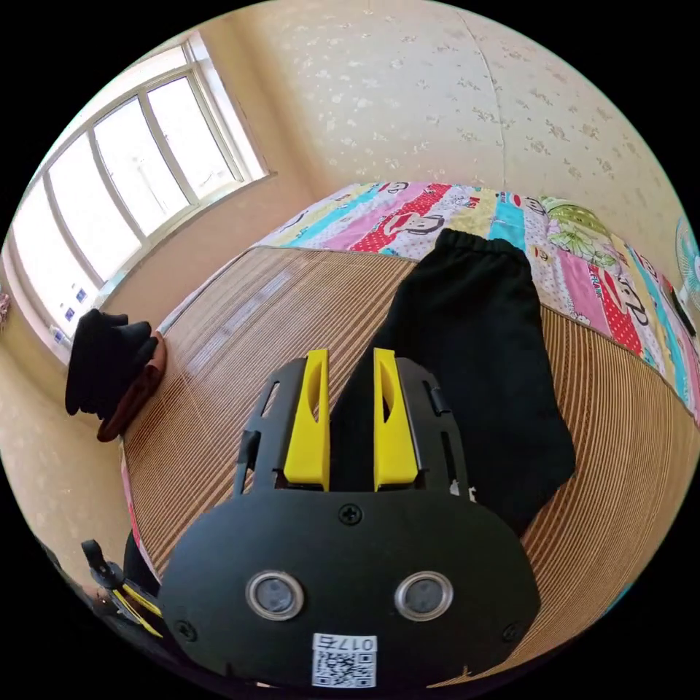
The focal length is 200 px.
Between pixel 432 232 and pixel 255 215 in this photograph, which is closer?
pixel 432 232

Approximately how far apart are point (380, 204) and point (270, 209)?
0.861 meters

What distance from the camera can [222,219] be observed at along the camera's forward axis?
0.940 metres

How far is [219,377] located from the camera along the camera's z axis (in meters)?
0.365

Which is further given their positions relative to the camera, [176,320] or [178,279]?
[178,279]

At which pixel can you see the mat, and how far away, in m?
(240,343), 0.402 m

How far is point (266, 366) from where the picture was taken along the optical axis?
342mm

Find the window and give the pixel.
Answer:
[124,189]

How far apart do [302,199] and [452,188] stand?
1.030 m

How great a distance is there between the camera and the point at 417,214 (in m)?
0.546

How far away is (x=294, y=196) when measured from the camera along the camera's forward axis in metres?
1.147

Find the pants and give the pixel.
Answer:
(474,343)

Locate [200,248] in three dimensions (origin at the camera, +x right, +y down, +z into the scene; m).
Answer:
(-0.903, -0.657, 0.928)

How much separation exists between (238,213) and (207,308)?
883 millimetres

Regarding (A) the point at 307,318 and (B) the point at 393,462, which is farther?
(A) the point at 307,318

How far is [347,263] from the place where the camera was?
1.497ft

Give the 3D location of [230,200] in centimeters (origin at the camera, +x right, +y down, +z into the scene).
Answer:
(-75.5, -98.0, 91.3)

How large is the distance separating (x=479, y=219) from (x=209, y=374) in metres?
0.829

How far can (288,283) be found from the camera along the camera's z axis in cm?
48.2

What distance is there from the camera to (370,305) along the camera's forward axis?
1.168 feet
